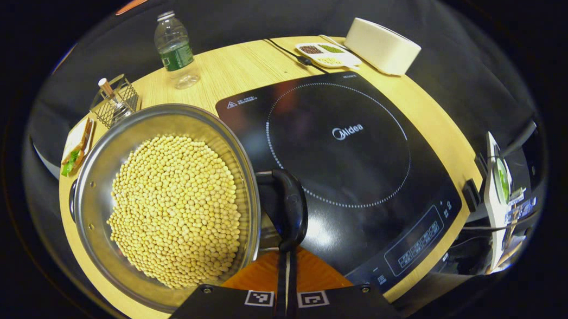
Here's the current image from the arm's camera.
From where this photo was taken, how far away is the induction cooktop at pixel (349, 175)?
around 172 millimetres
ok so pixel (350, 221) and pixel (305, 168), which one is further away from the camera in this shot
pixel (305, 168)
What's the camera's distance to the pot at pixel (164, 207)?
around 154 millimetres
